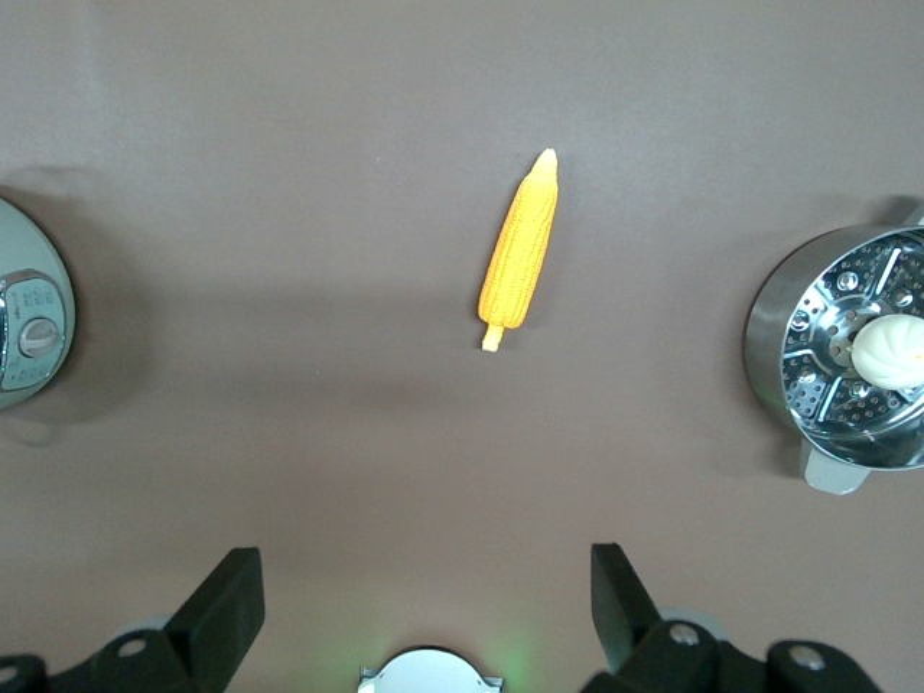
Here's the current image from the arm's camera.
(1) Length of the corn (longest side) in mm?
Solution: 209mm
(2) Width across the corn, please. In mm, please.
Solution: 49mm
